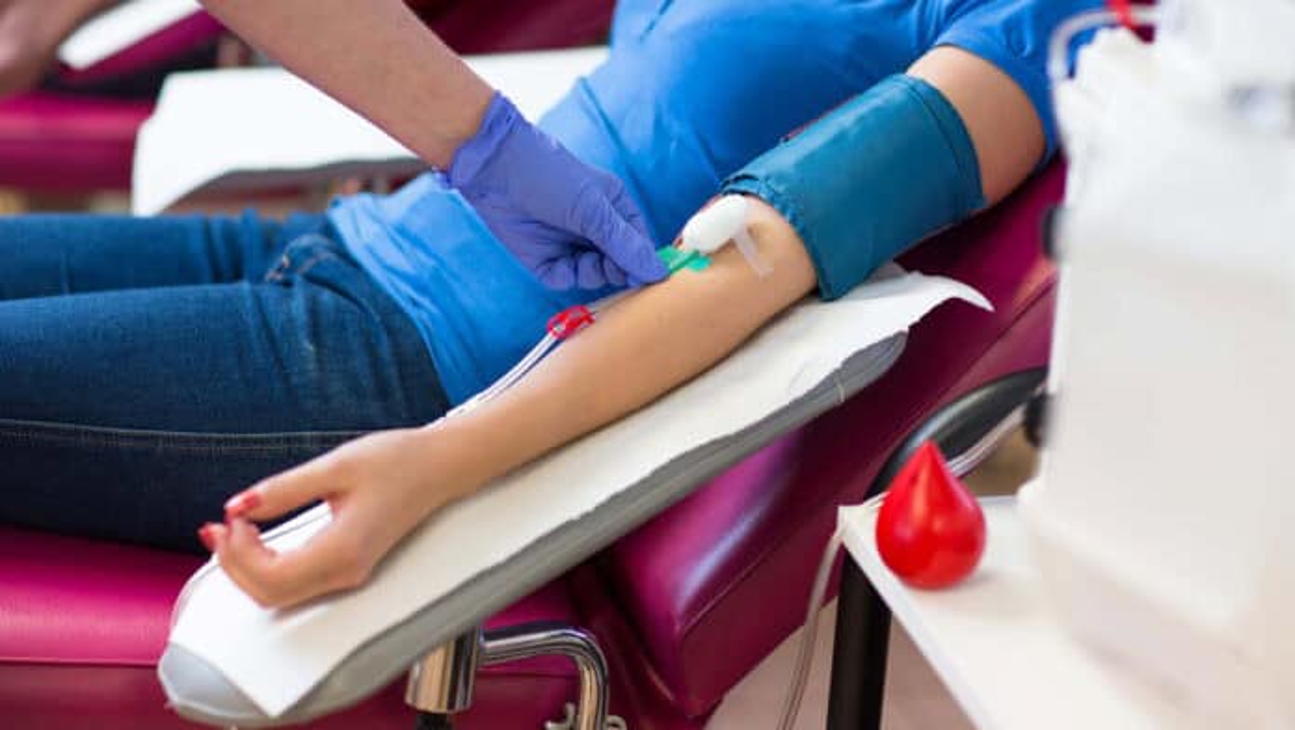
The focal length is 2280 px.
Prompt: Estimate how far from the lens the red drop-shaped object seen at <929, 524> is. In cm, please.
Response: 130.3 centimetres

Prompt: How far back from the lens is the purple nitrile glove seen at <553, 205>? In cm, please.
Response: 160.2 centimetres

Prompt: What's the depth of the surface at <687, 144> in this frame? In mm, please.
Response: 1788 millimetres

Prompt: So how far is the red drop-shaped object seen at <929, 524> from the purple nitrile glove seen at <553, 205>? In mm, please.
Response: 427 millimetres

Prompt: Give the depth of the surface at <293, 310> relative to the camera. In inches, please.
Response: 68.8 inches

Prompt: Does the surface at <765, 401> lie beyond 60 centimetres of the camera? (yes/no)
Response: Yes

